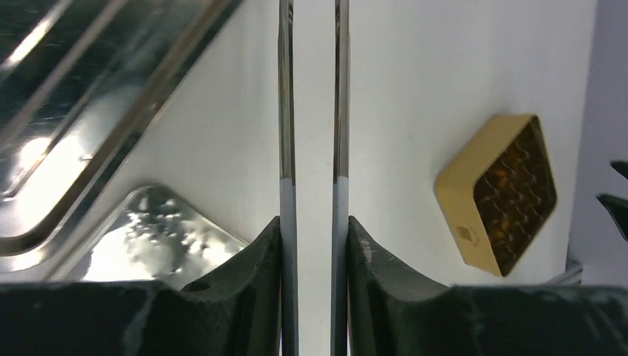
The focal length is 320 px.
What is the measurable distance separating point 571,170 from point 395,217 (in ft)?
1.656

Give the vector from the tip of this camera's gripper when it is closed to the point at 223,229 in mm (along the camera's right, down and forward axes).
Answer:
(-86, 28, 144)

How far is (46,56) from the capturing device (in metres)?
0.213

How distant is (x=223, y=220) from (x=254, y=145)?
7.5 cm

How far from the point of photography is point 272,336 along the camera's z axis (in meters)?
0.089

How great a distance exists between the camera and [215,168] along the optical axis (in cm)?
28.3

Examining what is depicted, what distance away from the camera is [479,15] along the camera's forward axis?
0.444 m

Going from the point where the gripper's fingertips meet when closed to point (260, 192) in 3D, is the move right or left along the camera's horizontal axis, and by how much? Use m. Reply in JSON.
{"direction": "left", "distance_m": 0.055}

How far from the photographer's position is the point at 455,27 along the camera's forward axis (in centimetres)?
42.1

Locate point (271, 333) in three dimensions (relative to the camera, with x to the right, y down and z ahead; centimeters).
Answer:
(-1.3, 4.2, 8.7)

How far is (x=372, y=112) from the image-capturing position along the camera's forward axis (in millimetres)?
366

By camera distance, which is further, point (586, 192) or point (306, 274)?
point (586, 192)

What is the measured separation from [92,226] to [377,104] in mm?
296

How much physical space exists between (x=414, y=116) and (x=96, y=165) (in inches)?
13.28

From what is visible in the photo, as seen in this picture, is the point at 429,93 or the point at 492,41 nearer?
the point at 429,93

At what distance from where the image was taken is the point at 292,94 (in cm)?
31.3

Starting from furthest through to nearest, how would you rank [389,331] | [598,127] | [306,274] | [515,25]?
1. [598,127]
2. [515,25]
3. [306,274]
4. [389,331]

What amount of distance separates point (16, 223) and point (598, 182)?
3.148 ft

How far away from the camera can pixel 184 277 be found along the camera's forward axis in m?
0.279

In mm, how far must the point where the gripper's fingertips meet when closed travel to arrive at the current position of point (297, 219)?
186

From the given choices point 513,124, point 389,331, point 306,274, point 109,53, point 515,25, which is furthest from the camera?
point 515,25

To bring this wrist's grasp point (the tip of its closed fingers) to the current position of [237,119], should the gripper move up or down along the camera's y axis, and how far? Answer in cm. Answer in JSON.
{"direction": "up", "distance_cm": 7.3}

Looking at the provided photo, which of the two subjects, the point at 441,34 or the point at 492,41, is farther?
the point at 492,41

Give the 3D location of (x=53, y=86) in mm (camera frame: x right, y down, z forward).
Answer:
(-182, -64, 218)

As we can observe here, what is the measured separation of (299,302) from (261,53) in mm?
260

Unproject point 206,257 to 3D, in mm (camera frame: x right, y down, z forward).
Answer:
(-101, 70, 286)

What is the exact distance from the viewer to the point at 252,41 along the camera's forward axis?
0.286m
